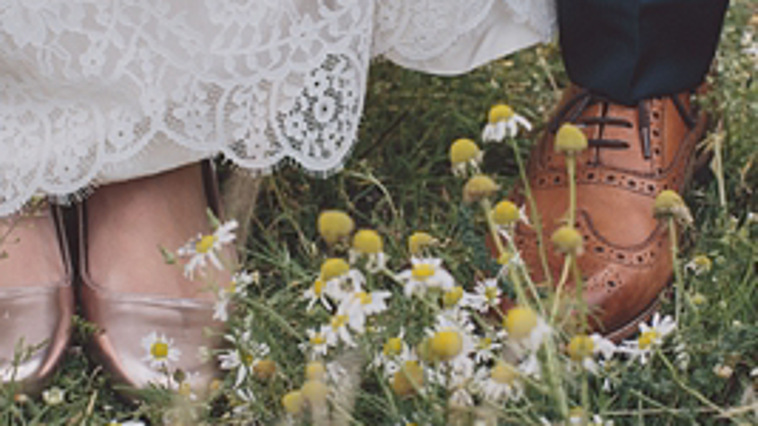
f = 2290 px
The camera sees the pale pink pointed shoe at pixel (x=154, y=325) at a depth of 1.186 meters.
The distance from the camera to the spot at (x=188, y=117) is 1.164 meters.
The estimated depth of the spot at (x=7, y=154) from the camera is 1.170 meters.
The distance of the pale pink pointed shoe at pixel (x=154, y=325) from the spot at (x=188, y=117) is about 0.111 meters.
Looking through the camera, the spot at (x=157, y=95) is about 1.155 meters away.
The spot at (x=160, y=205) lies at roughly 1.217 meters from the camera.
